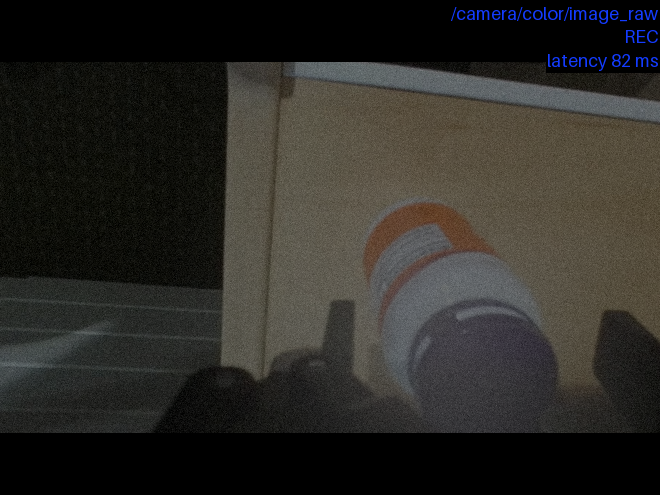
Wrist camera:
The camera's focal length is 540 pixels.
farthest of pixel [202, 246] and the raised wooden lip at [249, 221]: pixel [202, 246]
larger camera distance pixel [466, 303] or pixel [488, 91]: pixel [488, 91]
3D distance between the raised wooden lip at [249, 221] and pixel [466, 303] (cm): 12
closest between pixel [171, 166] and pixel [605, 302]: pixel [605, 302]
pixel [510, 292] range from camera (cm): 16
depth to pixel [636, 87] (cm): 35
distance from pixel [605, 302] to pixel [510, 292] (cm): 12
